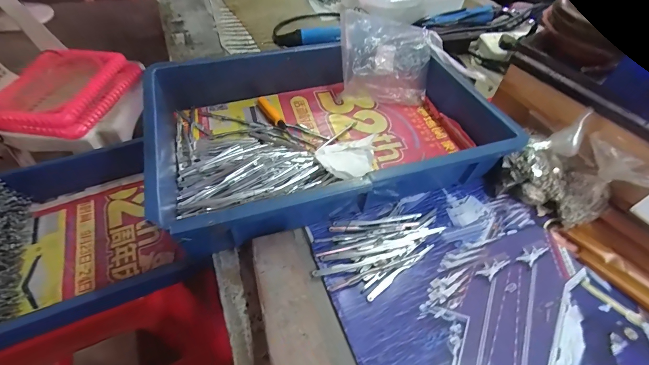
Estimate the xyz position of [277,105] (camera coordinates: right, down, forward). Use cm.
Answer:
(-7.8, -12.7, 51.2)

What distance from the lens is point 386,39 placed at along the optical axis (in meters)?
0.491

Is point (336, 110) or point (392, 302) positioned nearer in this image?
point (392, 302)

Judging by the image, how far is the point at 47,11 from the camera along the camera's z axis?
6.531 feet

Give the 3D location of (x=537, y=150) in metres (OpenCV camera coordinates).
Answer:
(0.271, -0.041, 0.396)

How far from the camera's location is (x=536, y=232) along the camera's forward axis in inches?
15.20

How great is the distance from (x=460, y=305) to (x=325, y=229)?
164mm

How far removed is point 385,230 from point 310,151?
151 mm

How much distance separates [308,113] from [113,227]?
39.4cm

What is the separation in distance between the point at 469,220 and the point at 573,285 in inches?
4.86

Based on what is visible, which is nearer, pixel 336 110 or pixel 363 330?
pixel 363 330

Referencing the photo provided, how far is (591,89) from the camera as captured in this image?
0.370m

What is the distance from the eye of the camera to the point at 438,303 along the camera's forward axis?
32.2 cm

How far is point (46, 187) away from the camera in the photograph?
57.7 cm

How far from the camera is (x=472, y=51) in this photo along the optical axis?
0.659m

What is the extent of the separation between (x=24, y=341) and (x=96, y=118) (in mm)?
619

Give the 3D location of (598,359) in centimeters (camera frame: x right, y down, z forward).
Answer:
(26.0, 16.8, 29.5)

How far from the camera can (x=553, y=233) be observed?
385 mm

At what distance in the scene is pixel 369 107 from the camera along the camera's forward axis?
51.9 centimetres

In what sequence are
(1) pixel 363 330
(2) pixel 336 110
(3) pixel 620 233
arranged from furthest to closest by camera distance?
(2) pixel 336 110
(3) pixel 620 233
(1) pixel 363 330

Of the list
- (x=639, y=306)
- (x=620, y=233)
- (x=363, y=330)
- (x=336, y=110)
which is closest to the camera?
(x=363, y=330)

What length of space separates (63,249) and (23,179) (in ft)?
0.507

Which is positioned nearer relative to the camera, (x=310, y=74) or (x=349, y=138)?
(x=349, y=138)
